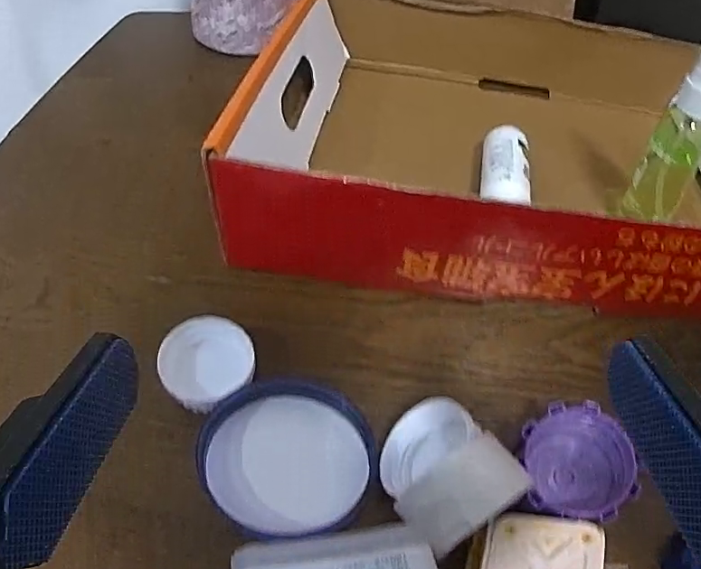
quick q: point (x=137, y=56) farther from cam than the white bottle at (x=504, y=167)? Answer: Yes.
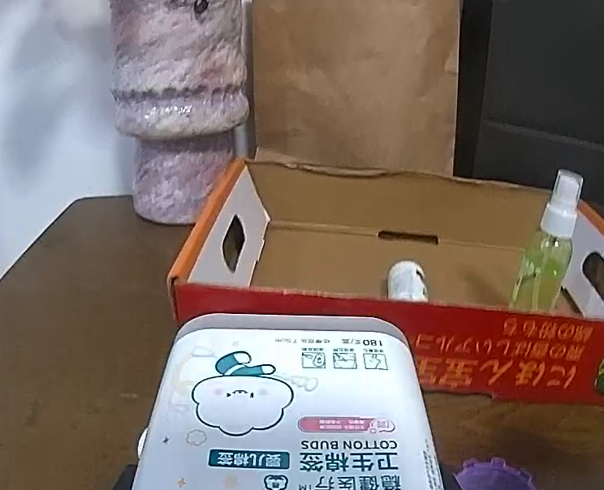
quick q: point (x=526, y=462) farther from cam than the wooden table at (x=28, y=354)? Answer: No.
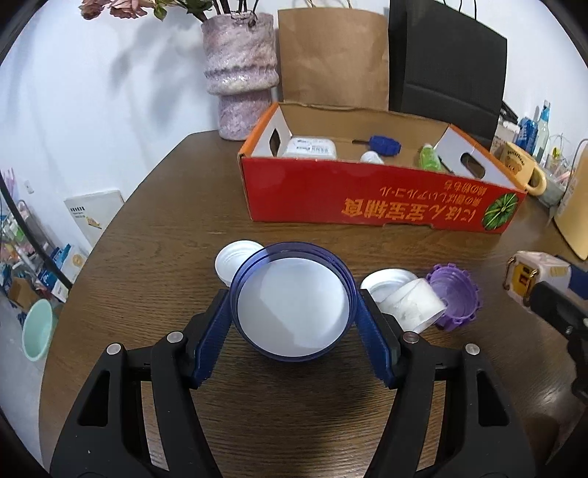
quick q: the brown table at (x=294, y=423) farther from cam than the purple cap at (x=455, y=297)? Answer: No.
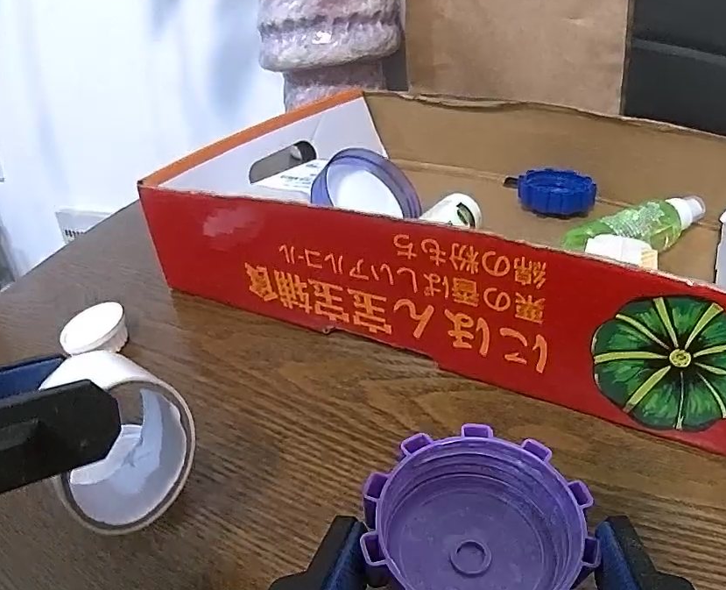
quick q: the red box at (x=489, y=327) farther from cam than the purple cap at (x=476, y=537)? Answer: Yes.
